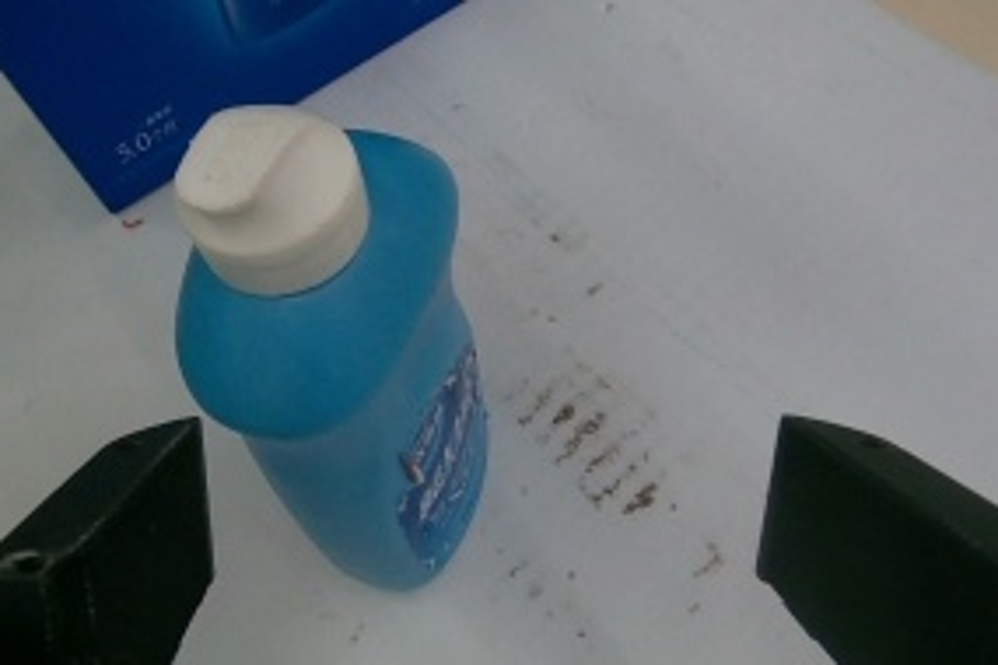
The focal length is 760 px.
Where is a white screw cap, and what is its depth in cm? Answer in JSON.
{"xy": [271, 183], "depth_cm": 12.0}
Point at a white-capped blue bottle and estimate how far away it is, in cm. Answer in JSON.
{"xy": [320, 327], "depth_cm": 14.1}
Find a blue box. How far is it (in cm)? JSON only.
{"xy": [124, 68], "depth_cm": 32.2}
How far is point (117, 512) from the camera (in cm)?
7.6
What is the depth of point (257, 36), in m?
0.347
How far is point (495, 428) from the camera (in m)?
0.308
